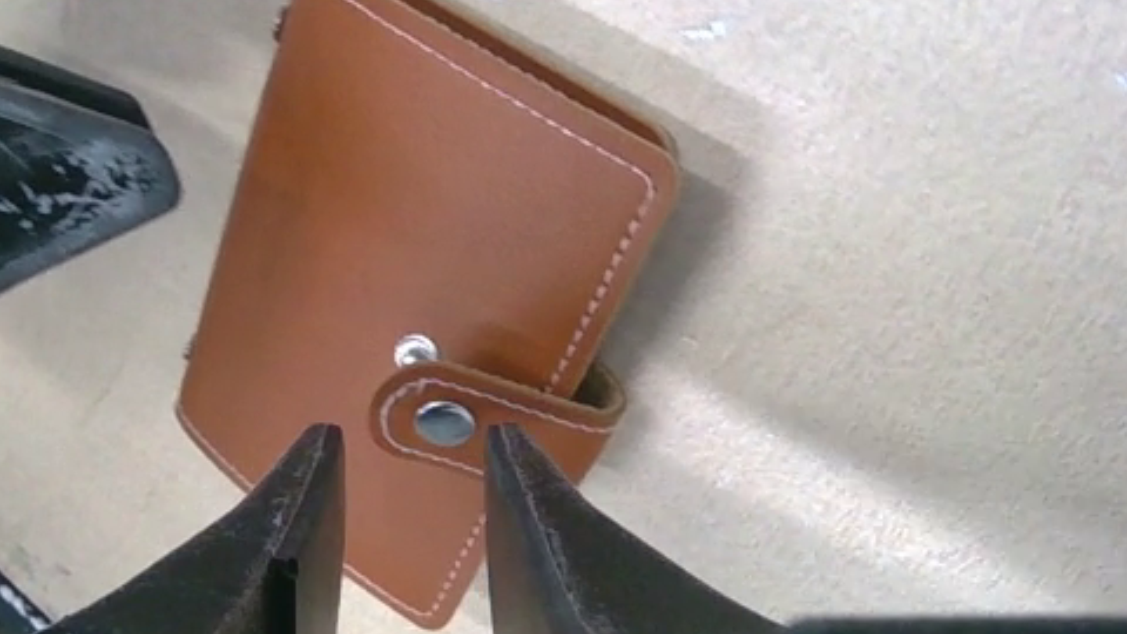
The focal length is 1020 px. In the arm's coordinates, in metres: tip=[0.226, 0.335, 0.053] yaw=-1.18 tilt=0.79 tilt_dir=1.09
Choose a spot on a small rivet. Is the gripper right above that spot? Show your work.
Small rivet: pixel (442, 421)
Going straight down, the gripper lands at: (468, 408)
Offset right in the image ~ -0.005 m
Offset up in the image ~ -0.003 m
Image right, in the arm's axes = (cos(yaw), sin(yaw)) = (cos(-1.18), sin(-1.18)) = (0.381, -0.925)
Image up, in the arm's axes = (-sin(yaw), cos(yaw)) = (0.925, 0.381)
Move = offset right * image right + offset up * image up = -0.005 * (0.381, -0.925) + (-0.003) * (0.925, 0.381) = (-0.005, 0.003) m
Target = tip + move = (0.226, 0.335) + (-0.005, 0.003) = (0.221, 0.338) m
Distance to move = sqrt((-0.005)**2 + 0.003**2) = 0.006 m
Lined up (within 0.02 m)? 0.006 < 0.02, so yes
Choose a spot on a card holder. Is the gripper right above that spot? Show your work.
Card holder: pixel (456, 181)
Going straight down, the gripper lands at: (468, 408)
Offset right in the image ~ -0.009 m
Offset up in the image ~ 0.034 m
Image right, in the arm's axes = (cos(yaw), sin(yaw)) = (cos(-1.18), sin(-1.18)) = (0.381, -0.925)
Image up, in the arm's axes = (-sin(yaw), cos(yaw)) = (0.925, 0.381)
Move = offset right * image right + offset up * image up = -0.009 * (0.381, -0.925) + 0.034 * (0.925, 0.381) = (0.028, 0.021) m
Target = tip + move = (0.226, 0.335) + (0.028, 0.021) = (0.254, 0.356) m
Distance to move = sqrt(0.028**2 + 0.021**2) = 0.035 m
Lined up (within 0.02 m)? 0.035 >= 0.02, so no
